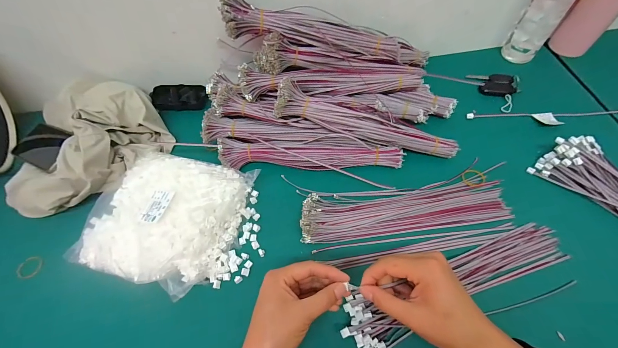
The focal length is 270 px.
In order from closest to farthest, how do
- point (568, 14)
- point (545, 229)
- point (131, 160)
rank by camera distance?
point (545, 229), point (131, 160), point (568, 14)

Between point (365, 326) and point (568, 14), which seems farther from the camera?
point (568, 14)

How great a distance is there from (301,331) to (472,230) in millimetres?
281

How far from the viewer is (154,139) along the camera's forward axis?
1.640 feet

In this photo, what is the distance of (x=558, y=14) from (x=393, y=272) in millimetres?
555

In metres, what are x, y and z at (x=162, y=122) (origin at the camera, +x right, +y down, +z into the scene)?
(-0.276, -0.096, 0.511)

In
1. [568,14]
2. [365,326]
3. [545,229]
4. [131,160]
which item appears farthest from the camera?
[568,14]

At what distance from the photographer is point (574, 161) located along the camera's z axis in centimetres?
39.4

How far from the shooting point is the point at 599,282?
0.39m

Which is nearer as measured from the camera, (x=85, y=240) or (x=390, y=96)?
(x=85, y=240)

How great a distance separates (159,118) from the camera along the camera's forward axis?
0.51 meters

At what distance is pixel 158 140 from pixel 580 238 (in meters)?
0.71

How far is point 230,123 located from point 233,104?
0.125 ft

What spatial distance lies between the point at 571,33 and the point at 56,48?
975 millimetres

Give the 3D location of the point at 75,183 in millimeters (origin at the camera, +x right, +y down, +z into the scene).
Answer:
(-359, 15, 417)

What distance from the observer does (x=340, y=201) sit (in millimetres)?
417

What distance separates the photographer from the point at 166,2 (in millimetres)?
513

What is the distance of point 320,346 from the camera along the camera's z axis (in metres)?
0.33

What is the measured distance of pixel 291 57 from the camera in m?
0.43

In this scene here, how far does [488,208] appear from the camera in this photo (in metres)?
0.40

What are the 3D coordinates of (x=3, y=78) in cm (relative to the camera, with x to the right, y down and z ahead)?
(-55.4, -17.4, 49.4)

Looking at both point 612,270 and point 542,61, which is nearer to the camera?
point 612,270

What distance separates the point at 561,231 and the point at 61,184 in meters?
0.76
